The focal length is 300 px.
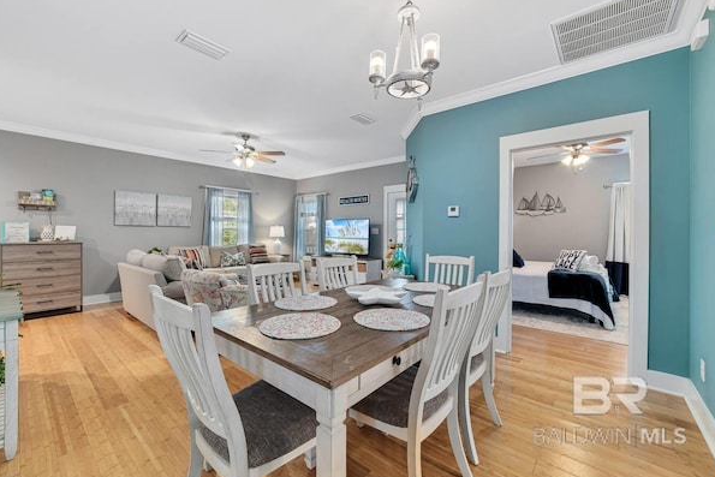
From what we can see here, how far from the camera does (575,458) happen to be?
1.62 meters

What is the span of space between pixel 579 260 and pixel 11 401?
5.52m

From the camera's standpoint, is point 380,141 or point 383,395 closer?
point 383,395

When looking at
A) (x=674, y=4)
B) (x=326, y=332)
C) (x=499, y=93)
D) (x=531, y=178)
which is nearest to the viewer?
(x=326, y=332)

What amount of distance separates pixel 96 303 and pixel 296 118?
4299 mm

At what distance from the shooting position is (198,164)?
5.99 m

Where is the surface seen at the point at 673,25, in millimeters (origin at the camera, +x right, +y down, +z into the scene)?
(2188, -1474, 2061)

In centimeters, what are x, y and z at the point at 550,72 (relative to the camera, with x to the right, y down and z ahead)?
(169, -145, 262)

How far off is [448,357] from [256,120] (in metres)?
3.66

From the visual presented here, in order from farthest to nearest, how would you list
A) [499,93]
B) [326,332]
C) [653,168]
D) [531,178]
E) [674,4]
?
[531,178], [499,93], [653,168], [674,4], [326,332]

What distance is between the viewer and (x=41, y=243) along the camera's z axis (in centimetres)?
397

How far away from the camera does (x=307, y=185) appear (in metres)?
7.60

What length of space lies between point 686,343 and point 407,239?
2.73m

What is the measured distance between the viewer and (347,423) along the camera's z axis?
6.43ft

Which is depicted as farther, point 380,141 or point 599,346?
point 380,141

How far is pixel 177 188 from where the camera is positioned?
5.70m

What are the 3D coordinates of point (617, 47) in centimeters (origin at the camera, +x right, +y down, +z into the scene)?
(200, -148, 230)

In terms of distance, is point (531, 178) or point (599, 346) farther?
point (531, 178)

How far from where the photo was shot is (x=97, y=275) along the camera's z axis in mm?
4868

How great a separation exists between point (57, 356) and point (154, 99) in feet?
8.79

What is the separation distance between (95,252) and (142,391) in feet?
12.3

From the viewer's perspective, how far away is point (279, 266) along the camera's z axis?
7.08ft

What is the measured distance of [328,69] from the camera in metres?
2.64
